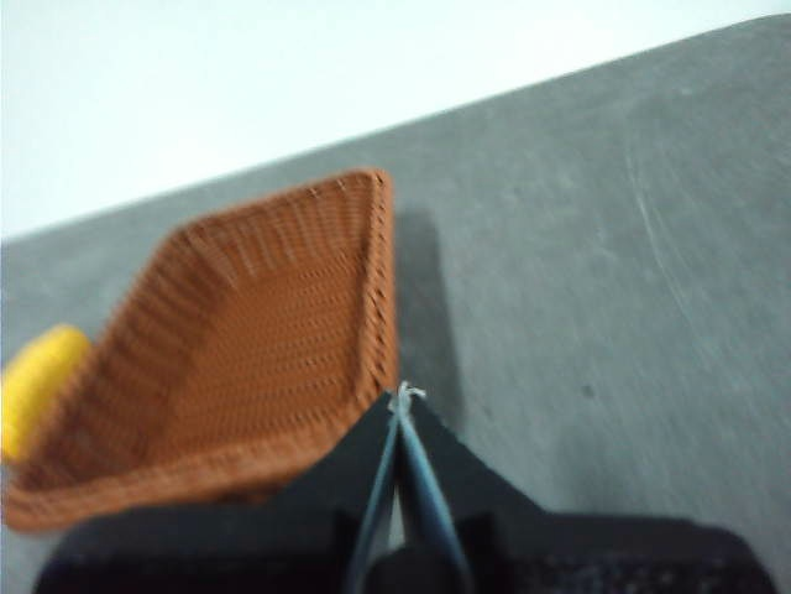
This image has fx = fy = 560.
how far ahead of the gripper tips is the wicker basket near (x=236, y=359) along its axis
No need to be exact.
roughly 23 cm
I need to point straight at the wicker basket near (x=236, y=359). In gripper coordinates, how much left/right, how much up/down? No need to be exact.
12 cm to the left, then 11 cm down
